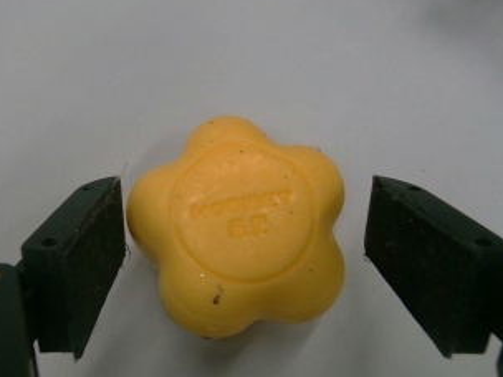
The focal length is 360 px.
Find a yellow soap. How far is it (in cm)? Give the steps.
Position in the image: (234, 207)
Edge pixels: (218, 117), (258, 320)
Size in the image = sqrt((258 - 218)^2 + (320 - 117)^2) = 207 px
Actual size: about 6.0 cm
Depth = focal length * actual size / size in the image = 360 * 6.0 / 207 = 10.4 cm
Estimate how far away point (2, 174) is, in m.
0.136
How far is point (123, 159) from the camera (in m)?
0.139
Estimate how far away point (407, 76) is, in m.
0.156
